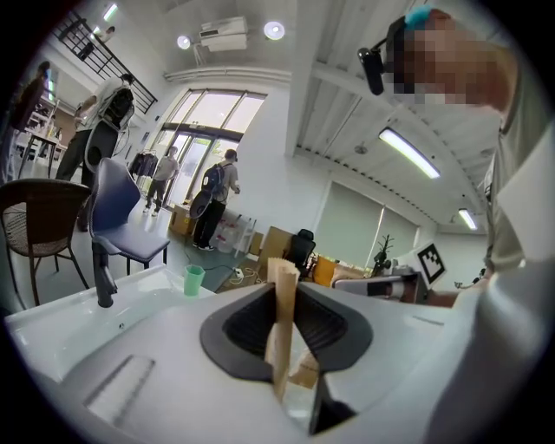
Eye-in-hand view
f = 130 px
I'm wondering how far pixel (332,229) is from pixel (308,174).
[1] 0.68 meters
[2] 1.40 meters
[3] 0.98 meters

2

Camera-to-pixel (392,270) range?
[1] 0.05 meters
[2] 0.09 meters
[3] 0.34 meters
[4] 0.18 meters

4

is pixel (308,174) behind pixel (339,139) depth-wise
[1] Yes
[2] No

1

